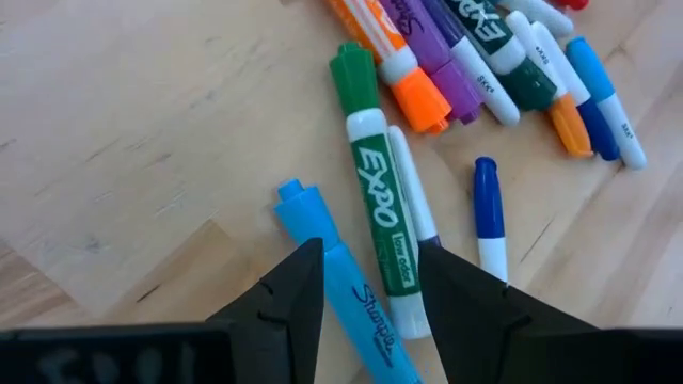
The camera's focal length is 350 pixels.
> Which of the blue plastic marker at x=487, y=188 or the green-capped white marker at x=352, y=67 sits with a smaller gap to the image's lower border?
the blue plastic marker
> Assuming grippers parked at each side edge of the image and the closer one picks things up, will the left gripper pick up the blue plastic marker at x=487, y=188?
no
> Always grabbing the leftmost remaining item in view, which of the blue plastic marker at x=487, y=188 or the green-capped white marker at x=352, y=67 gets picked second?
the blue plastic marker
